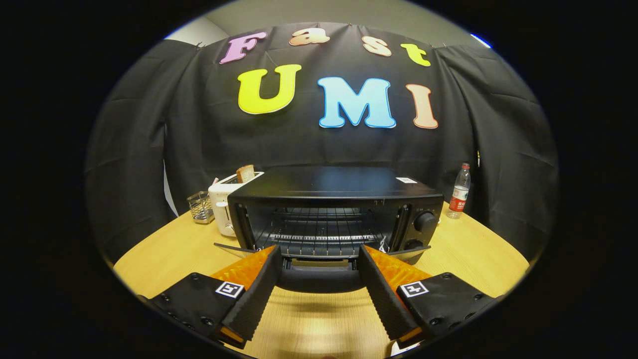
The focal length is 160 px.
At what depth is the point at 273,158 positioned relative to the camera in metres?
0.699

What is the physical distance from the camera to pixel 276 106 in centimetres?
64.4

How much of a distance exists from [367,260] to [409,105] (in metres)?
0.867

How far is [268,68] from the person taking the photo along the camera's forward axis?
594mm

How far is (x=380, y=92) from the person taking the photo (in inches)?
25.19

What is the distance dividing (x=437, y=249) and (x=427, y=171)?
0.582 meters

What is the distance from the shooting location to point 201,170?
0.688 metres

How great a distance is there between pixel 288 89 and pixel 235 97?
27.8 cm

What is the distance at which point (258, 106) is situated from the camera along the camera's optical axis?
63.8 centimetres

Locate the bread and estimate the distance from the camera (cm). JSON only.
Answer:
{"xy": [245, 173], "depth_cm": 49.4}

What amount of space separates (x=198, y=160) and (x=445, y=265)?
1.081 meters

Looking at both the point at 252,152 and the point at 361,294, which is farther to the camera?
the point at 252,152

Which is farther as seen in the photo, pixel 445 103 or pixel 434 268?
pixel 445 103

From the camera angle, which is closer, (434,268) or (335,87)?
(434,268)

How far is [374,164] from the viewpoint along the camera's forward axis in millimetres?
714

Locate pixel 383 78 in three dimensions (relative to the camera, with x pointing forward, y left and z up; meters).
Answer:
(0.624, -0.311, 0.637)

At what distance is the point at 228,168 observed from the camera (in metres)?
0.697

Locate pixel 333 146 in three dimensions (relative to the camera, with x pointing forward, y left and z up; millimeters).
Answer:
(696, -43, 197)
